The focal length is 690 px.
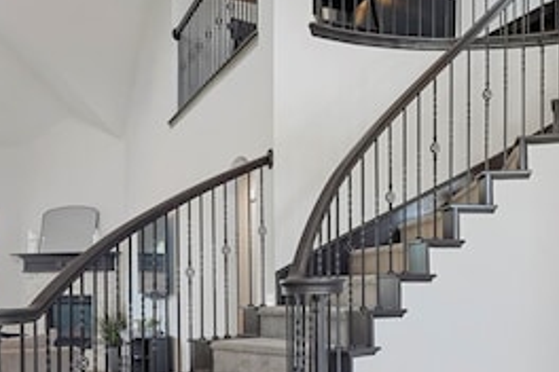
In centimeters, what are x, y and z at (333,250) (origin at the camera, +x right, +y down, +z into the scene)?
(33, 40, 417)

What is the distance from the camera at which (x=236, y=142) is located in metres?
5.09

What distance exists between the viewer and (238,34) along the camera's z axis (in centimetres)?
592

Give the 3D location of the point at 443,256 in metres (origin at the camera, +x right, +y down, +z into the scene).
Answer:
(0.82, 0.36, 3.39)

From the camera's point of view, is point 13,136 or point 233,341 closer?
point 233,341

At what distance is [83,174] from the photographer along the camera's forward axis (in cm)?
1003

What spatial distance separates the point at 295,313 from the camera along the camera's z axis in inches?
105

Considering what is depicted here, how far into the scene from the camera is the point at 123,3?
832 cm

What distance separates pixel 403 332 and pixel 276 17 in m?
2.17

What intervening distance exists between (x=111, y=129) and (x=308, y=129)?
5796 mm

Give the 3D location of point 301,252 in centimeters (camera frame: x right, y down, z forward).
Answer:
(10, 29, 291)

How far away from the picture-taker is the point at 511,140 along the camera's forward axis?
4.79m

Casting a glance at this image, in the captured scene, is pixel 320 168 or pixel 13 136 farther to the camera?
pixel 13 136

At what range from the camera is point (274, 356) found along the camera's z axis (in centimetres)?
342

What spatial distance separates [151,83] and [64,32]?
1.27m

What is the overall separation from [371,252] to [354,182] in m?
0.57

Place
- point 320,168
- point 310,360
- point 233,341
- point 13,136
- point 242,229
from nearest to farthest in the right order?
point 310,360 < point 233,341 < point 320,168 < point 242,229 < point 13,136

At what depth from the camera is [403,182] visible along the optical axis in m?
4.48

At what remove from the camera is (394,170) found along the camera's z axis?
15.2 feet

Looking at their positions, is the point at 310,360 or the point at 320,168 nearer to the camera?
the point at 310,360

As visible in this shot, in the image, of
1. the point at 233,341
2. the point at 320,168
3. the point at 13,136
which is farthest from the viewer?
the point at 13,136

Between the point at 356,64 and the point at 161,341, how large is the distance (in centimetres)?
216

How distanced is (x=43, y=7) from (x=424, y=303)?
6.62m
